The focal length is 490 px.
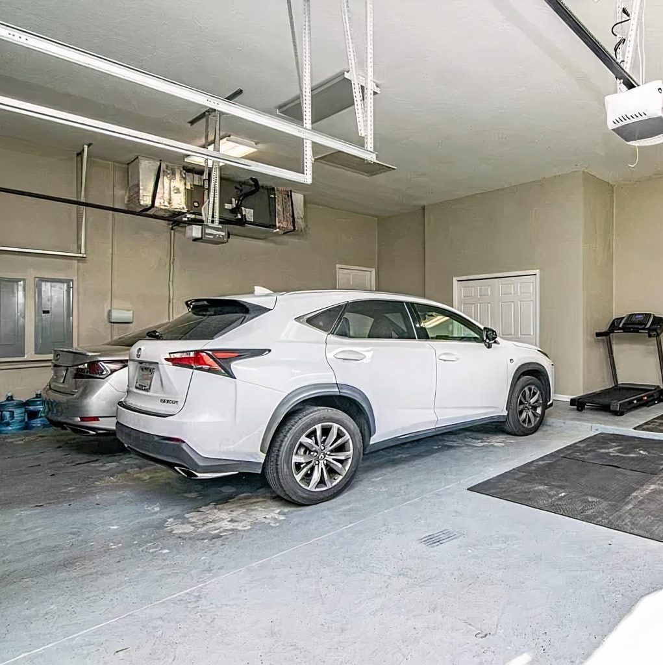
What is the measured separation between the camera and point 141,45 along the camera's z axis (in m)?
3.84

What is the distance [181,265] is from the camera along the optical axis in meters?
7.21

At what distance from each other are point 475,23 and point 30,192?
524 cm

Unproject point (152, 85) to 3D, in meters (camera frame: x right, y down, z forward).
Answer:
(-0.82, -1.13, 2.25)

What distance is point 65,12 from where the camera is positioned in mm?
3438

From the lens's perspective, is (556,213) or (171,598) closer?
(171,598)

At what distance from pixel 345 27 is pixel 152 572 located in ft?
11.0

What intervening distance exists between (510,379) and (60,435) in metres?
4.70

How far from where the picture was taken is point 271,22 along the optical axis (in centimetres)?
351

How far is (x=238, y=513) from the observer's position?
3.06 meters

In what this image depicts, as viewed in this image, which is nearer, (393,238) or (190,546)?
(190,546)

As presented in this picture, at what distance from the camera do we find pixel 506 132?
5.43m

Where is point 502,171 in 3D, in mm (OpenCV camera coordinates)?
(2351, -2221, 6742)

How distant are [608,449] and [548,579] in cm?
273

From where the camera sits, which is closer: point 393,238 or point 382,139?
point 382,139

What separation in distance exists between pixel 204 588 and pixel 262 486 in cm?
133

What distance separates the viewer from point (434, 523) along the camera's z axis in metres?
2.89

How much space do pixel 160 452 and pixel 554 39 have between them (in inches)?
159

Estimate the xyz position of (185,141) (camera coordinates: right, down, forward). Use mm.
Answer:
(-1712, -2241, 5738)

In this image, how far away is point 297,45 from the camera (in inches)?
147

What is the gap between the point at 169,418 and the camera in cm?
284

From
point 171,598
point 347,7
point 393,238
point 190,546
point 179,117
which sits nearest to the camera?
point 171,598

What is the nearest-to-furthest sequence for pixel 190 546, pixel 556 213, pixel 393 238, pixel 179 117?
pixel 190 546
pixel 179 117
pixel 556 213
pixel 393 238
